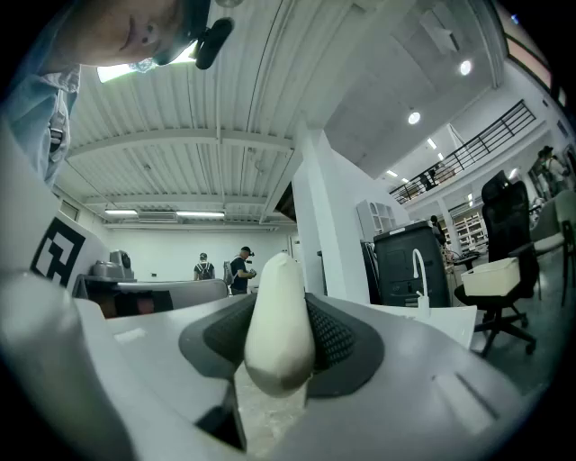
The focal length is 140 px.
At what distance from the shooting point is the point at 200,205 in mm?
2925

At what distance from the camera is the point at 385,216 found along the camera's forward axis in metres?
2.351

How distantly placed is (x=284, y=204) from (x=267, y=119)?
206.5 cm

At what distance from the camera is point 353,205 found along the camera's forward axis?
7.884 feet

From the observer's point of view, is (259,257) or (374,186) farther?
(259,257)

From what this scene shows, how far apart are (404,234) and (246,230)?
3.926m

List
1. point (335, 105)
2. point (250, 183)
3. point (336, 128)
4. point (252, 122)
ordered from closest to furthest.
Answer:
point (335, 105) < point (252, 122) < point (250, 183) < point (336, 128)

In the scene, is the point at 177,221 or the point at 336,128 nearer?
the point at 177,221

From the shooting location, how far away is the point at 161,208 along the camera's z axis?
2905 mm

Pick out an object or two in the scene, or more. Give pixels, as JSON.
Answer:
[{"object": "soap", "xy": [279, 329]}]

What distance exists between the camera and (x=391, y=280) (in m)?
0.920

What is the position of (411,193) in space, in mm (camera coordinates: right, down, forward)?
(5118, -1390, 4375)

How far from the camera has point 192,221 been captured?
3.683 metres

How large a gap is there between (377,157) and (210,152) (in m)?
6.429

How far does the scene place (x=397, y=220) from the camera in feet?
9.177

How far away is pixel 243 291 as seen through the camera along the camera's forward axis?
2.166 meters

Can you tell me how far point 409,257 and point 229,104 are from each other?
226.4 centimetres

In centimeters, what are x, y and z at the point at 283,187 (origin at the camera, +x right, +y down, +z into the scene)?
(-6.7, -73.4, 249.6)
